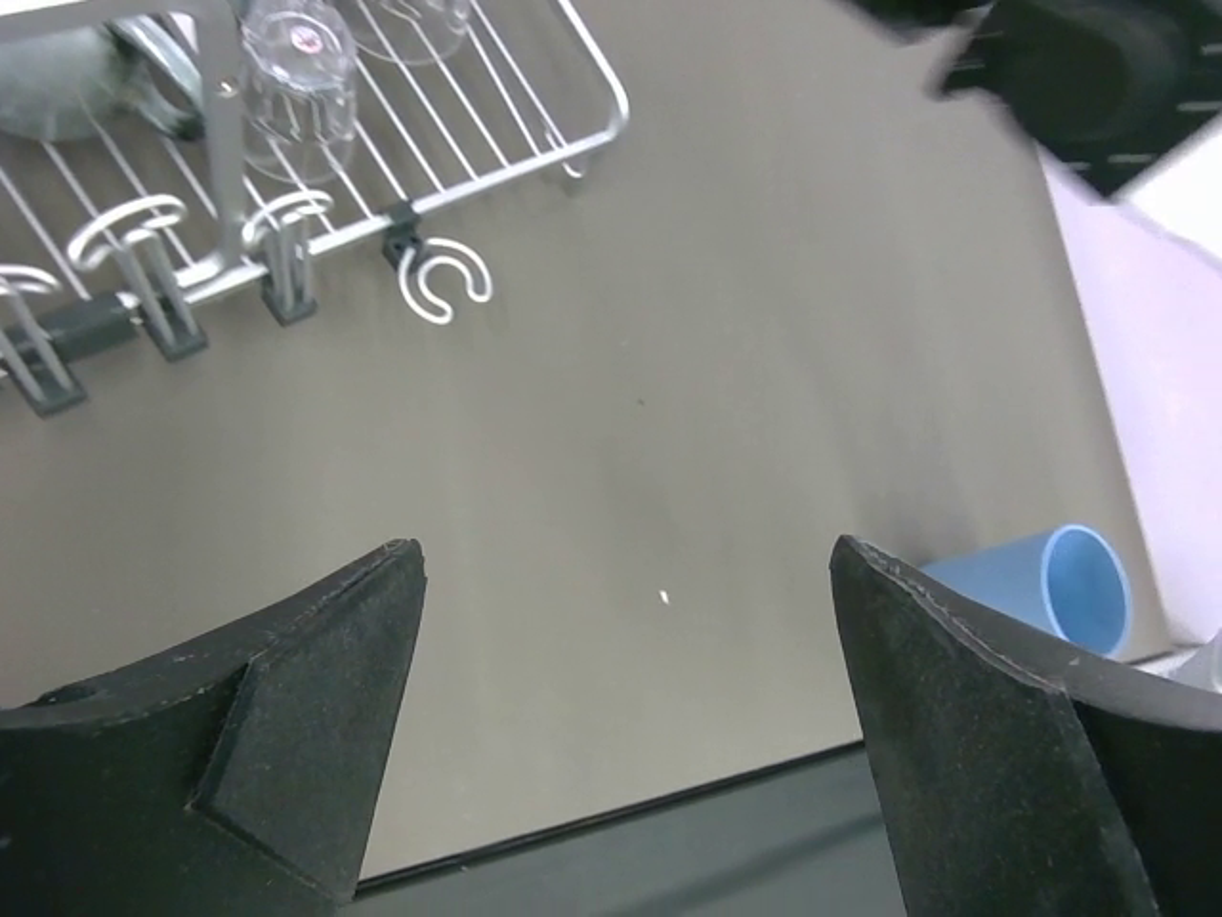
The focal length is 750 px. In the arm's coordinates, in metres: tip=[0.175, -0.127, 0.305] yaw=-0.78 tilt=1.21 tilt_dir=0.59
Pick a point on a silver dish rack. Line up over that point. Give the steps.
Silver dish rack: pixel (142, 228)
Going straight down, the gripper lands at: (378, 633)
Error right in the picture: about -0.119 m
Error up in the picture: about 0.136 m
Picture right, in the arm's axes = (cos(yaw), sin(yaw)) = (cos(-0.78), sin(-0.78)) = (0.711, -0.703)
Picture up, in the arm's axes = (-sin(yaw), cos(yaw)) = (0.703, 0.711)
Move = error right * picture right + error up * picture up = -0.119 * (0.711, -0.703) + 0.136 * (0.703, 0.711) = (0.011, 0.180) m
New position = tip + move = (0.175, -0.127) + (0.011, 0.180) = (0.186, 0.053) m
Distance to move = sqrt(0.011^2 + 0.180^2) = 0.180 m
Lined up already (within 0.02 m)? 0.180 >= 0.02, so no
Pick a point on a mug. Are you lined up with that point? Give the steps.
Mug: pixel (69, 81)
Going straight down, the gripper lands at: (378, 633)
Error right in the picture: about -0.161 m
Error up in the picture: about 0.214 m
Picture right, in the arm's axes = (cos(yaw), sin(yaw)) = (cos(-0.78), sin(-0.78)) = (0.711, -0.703)
Picture up, in the arm's axes = (-sin(yaw), cos(yaw)) = (0.703, 0.711)
Move = error right * picture right + error up * picture up = -0.161 * (0.711, -0.703) + 0.214 * (0.703, 0.711) = (0.036, 0.265) m
New position = tip + move = (0.175, -0.127) + (0.036, 0.265) = (0.211, 0.138) m
Distance to move = sqrt(0.036^2 + 0.265^2) = 0.267 m
Lined up (within 0.02 m)? 0.267 >= 0.02, so no
